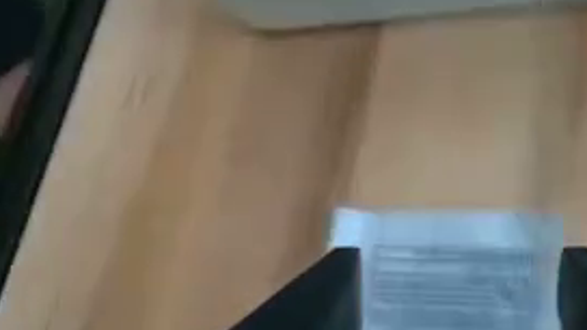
| depth of the spot at x=270, y=262 | 16.6 cm |
| the spot at x=42, y=259 minus the spot at x=292, y=328 depth | 12.6 cm |
| the spot at x=169, y=197 observed depth | 19.0 cm |
| Distance (the spot at x=482, y=149, the spot at x=493, y=113) | 0.9 cm |
